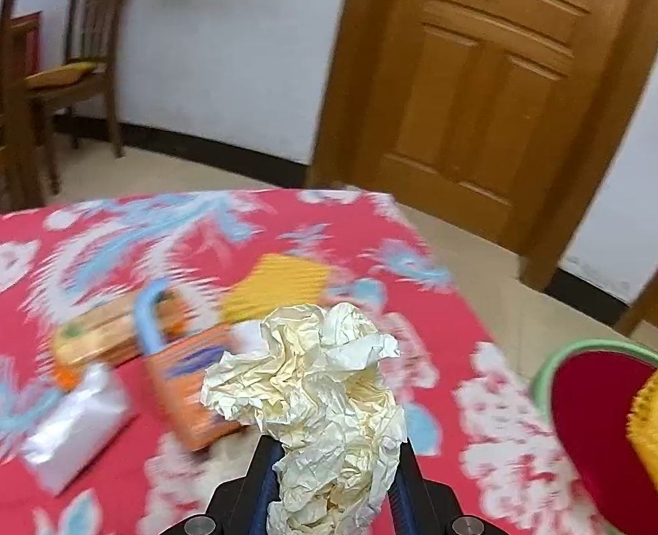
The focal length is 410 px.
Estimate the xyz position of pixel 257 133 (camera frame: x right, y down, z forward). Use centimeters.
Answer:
(-27.9, -53.8, 157.1)

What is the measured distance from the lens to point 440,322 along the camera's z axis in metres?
0.32

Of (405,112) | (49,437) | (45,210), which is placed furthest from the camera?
(405,112)

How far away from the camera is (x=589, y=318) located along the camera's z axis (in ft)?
4.46

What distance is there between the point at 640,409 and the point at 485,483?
0.10 meters

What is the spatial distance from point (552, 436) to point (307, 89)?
4.619ft

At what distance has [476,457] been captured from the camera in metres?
0.23

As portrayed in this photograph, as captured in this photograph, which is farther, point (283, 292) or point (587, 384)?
point (587, 384)

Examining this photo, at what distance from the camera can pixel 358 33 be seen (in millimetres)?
1215

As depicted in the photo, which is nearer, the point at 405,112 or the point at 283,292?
the point at 283,292

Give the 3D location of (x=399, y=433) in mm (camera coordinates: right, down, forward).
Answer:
(19, 45, 105)

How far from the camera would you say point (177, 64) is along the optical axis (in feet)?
4.92

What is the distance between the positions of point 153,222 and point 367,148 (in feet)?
4.54

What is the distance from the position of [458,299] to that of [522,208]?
52.95 inches

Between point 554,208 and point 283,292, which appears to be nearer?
point 283,292

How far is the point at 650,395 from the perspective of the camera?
174mm

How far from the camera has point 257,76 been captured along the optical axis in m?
1.44

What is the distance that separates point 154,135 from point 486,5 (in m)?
1.47

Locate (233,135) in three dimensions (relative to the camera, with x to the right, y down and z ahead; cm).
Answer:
(-38.9, -55.0, 161.1)

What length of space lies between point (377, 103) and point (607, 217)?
3.097ft

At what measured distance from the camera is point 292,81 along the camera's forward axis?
1.40 meters

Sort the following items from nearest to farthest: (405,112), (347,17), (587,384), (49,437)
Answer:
(49,437) < (587,384) < (347,17) < (405,112)

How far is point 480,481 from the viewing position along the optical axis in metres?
0.21
